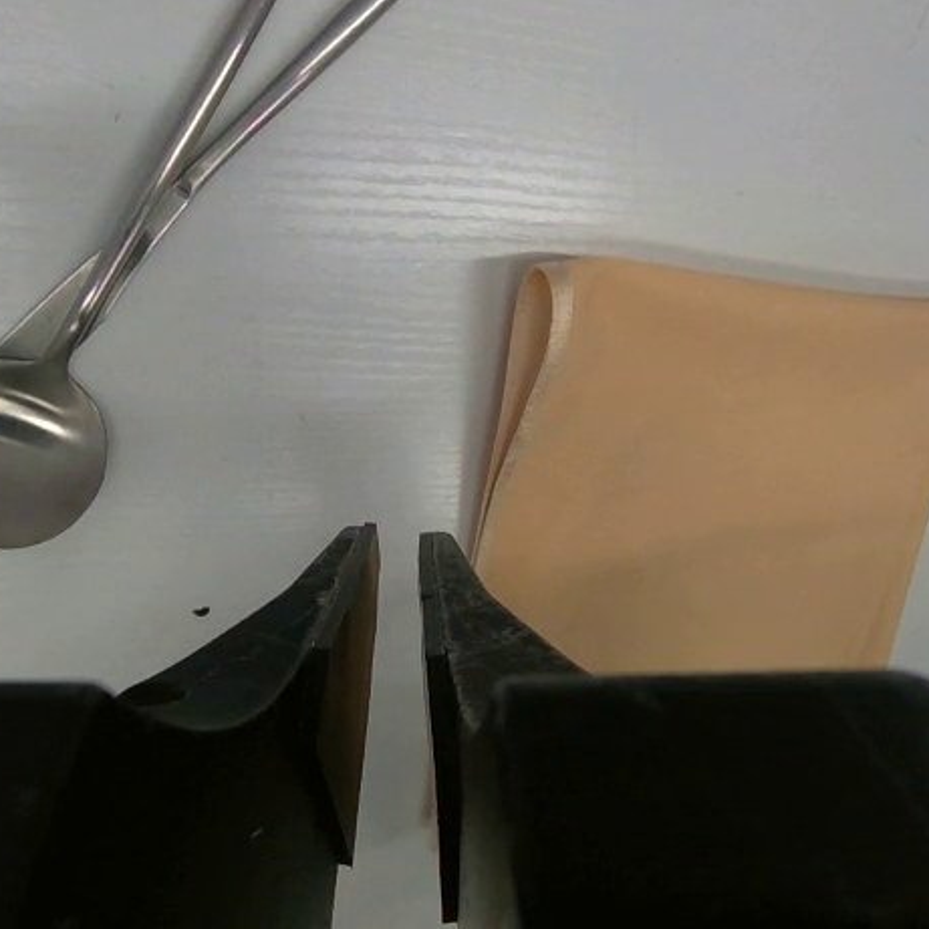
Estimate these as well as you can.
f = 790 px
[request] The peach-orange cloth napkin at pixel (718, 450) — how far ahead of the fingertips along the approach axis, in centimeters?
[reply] about 12.6 cm
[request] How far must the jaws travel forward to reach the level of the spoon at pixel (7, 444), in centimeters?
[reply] about 5.1 cm
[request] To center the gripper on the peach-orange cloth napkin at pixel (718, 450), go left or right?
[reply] right
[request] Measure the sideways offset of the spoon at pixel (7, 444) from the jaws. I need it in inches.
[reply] left: 4.1 in
